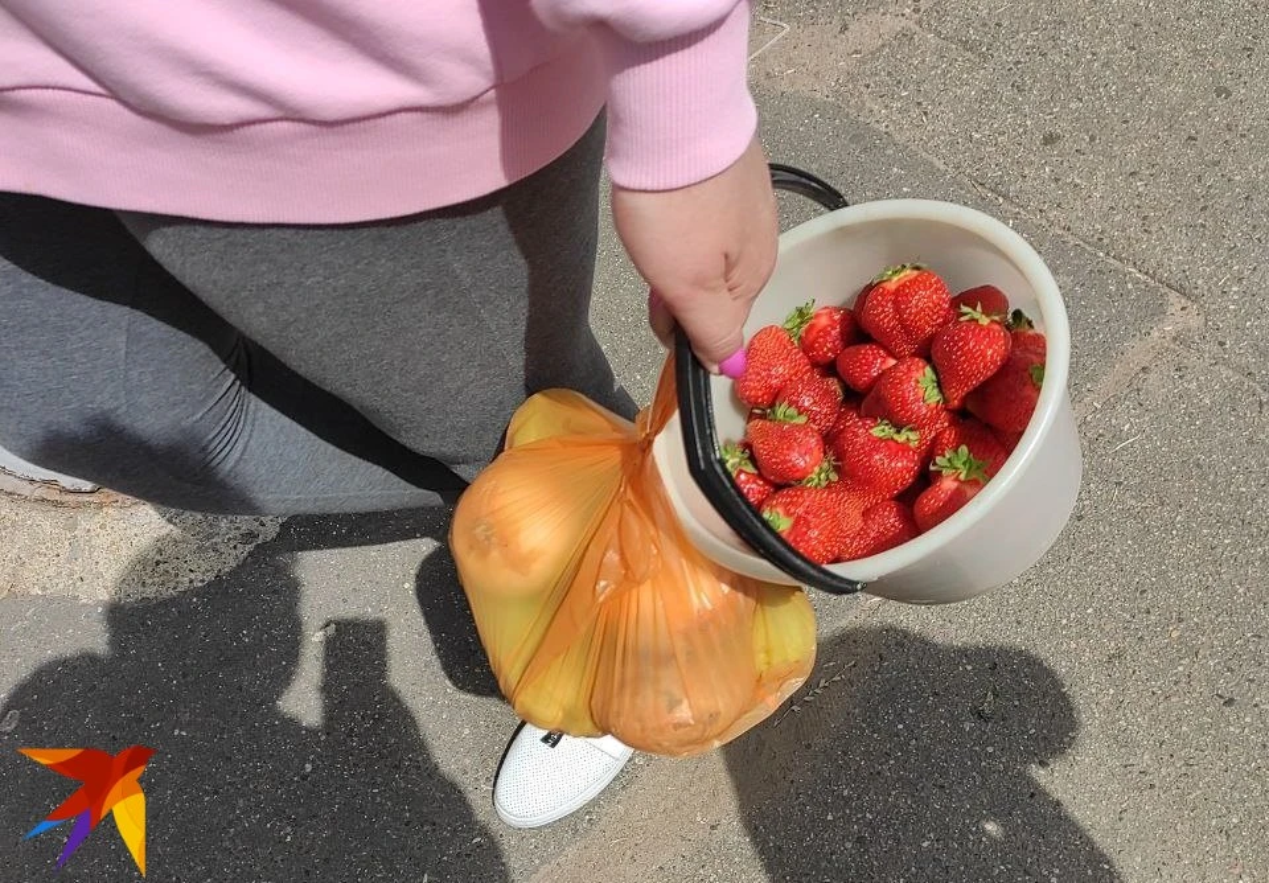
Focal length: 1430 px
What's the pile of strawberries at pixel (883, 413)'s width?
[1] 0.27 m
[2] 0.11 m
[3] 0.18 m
3
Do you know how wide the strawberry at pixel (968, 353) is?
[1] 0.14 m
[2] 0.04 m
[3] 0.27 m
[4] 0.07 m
2
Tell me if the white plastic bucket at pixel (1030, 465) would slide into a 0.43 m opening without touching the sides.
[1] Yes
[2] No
1
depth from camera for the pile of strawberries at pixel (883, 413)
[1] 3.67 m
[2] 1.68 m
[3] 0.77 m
3
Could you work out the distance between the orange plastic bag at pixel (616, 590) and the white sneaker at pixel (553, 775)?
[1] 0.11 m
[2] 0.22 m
2
